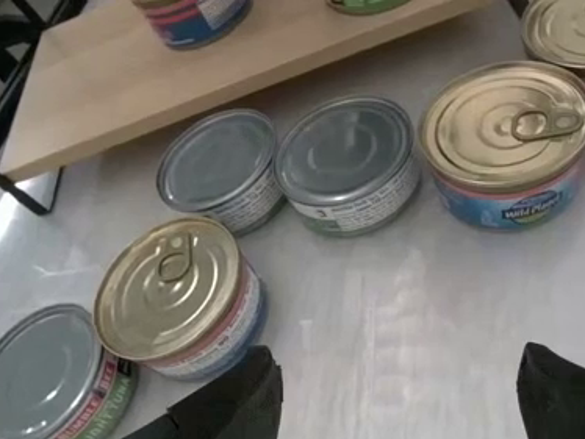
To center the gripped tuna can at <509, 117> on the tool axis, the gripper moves 7.0 cm to the right and 4.8 cm up.
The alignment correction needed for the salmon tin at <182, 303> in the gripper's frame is 10.0 cm to the left and 4.5 cm down.
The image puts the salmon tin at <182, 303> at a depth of 26.6 cm.
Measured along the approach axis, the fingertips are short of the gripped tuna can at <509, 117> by 17.6 cm.
